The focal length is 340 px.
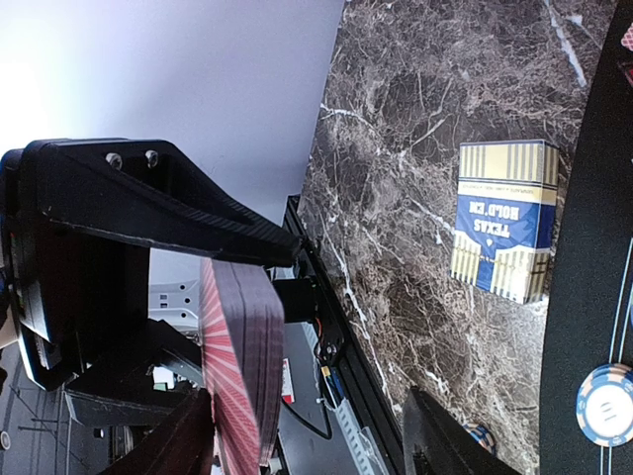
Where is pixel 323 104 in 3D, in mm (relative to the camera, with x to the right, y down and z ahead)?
(24, -193, 464)

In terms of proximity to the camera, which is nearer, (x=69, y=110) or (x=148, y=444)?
(x=148, y=444)

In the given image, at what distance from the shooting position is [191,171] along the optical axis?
0.401 ft

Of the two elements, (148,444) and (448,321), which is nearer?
(148,444)

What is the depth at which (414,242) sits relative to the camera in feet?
0.927

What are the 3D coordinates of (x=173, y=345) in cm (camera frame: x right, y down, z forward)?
(-6.2, 5.0, 14.5)

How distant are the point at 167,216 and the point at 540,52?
218 millimetres

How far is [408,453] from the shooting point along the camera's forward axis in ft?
0.275

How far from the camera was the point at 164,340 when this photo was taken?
0.480 feet

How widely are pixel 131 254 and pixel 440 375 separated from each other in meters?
0.239

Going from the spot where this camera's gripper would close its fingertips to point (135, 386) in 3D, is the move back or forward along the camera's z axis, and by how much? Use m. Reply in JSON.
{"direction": "forward", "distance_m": 0.019}

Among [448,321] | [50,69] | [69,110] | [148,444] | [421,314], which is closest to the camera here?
[148,444]

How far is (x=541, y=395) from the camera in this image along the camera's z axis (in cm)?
15.3

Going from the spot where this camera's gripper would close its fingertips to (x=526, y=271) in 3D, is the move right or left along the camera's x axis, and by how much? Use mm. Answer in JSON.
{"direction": "right", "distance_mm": 118}

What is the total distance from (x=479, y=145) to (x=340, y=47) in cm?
30.2

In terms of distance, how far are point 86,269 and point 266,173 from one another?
1.627 feet

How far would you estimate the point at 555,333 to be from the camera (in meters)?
0.150

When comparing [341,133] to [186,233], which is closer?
[186,233]

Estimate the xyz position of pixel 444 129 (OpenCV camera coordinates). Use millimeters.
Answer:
(108, -85, 242)

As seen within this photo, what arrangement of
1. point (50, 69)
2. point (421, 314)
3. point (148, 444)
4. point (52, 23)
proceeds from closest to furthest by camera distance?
1. point (148, 444)
2. point (421, 314)
3. point (52, 23)
4. point (50, 69)

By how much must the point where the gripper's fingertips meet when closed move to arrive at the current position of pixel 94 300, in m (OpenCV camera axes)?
(-0.086, -0.027, 0.023)

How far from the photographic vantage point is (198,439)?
0.079m

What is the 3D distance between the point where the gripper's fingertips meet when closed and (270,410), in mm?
22

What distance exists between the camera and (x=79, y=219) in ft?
0.262

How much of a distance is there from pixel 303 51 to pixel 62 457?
16.647 ft

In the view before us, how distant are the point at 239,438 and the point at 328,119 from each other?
0.435 meters

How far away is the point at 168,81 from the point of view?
17.31 inches
